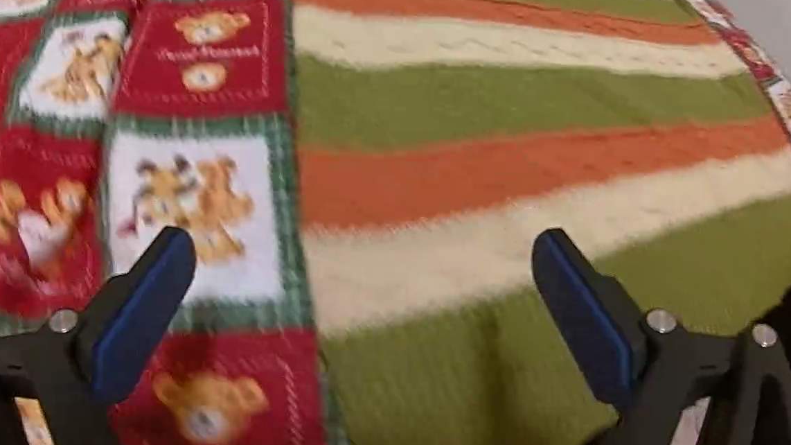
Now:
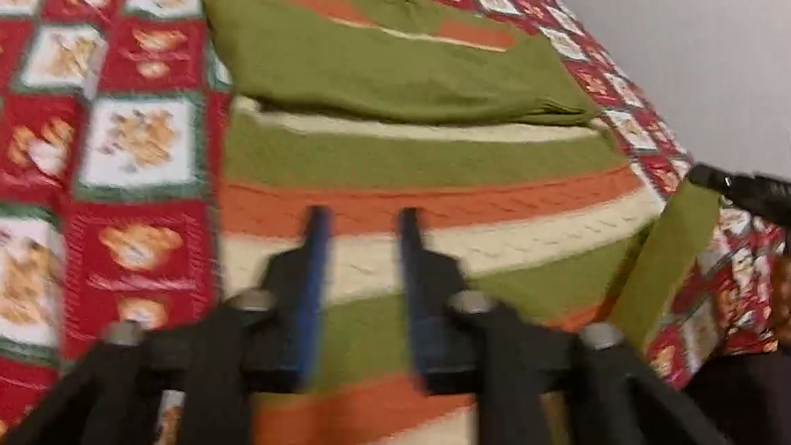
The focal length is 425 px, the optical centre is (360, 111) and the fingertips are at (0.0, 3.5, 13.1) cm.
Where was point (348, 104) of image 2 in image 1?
out of view
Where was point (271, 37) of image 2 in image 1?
out of view
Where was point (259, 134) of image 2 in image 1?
out of view
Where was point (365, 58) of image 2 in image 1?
out of view
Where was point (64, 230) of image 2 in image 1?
[137, 25]
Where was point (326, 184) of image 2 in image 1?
out of view
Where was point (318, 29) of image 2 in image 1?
out of view
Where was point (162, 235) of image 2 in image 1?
[235, 18]
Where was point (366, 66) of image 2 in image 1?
out of view
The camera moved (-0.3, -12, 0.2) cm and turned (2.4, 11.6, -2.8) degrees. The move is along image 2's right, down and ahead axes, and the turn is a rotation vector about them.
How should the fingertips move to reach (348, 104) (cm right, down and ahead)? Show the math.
Match in image 1: out of view, so can't triangulate
Estimated depth: about 31.6 cm
Right of the camera = (x - centre x) * depth / focal length = (348 - 360) * 31.6 / 425 = -0.9 cm
Down from the camera = (y - centre y) * depth / focal length = (104 - 111) * 31.6 / 425 = -0.5 cm
From the fingertips = (right, down, depth) - fingertips = (-0.9, -0.5, 31.6) - (0.0, 3.5, 13.1) = (-0.9, -4.0, 18.5) cm
Would the fingertips close on that exact spot? no
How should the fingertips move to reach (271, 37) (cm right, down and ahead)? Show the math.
Match in image 1: out of view, so can't triangulate
Estimated depth: about 34.0 cm
Right of the camera: about -7.3 cm
Down from the camera: about -6.1 cm
From the fingertips = (right, down, depth) - fingertips = (-7.3, -6.1, 34.0) - (0.0, 3.5, 13.1) = (-7.3, -9.6, 20.9) cm
Would the fingertips close on that exact spot? no
